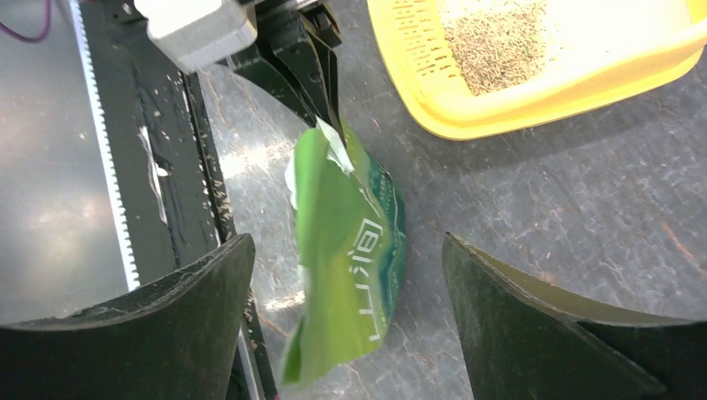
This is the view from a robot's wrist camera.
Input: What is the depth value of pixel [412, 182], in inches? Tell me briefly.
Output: The camera sees pixel [412, 182] at a depth of 18.6 inches.
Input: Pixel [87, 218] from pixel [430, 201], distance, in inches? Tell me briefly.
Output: Measured point to point, pixel [87, 218] and pixel [430, 201] are 17.8 inches apart.
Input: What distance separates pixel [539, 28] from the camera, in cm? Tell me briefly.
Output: Pixel [539, 28] sits 49.2 centimetres from the camera.
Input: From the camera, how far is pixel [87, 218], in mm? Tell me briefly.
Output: From the lens, pixel [87, 218] is about 469 millimetres away.
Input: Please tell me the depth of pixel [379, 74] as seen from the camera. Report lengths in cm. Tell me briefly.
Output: The camera is separated from pixel [379, 74] by 49.2 centimetres.
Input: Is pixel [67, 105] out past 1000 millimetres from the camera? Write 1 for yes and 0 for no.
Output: 0
